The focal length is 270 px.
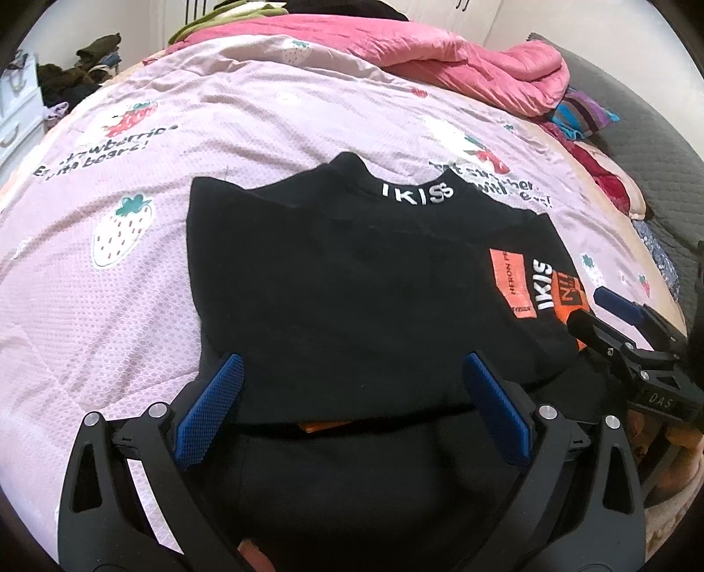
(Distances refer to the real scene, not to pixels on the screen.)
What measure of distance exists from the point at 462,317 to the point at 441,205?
13.1cm

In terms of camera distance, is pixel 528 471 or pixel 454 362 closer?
pixel 528 471

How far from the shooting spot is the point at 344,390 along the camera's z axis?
0.120 m

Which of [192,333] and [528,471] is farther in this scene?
[192,333]

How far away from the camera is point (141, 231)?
6.38 inches

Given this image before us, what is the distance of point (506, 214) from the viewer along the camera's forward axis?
276mm

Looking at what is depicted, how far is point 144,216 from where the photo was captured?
0.169 metres

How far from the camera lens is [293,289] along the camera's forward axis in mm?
150

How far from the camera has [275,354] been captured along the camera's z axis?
125mm

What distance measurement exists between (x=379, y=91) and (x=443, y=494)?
59.4 cm

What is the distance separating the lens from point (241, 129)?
0.250 metres

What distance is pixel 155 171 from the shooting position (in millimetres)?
197

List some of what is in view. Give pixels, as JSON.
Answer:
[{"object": "bed sheet", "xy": [110, 273]}]

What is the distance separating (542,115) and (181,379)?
59.49 inches

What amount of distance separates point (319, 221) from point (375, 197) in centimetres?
6.8

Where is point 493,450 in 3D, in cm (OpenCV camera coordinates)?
(9.0, 10.8, 12.9)

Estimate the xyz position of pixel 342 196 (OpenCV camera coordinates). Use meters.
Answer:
(-0.008, -0.071, 0.220)
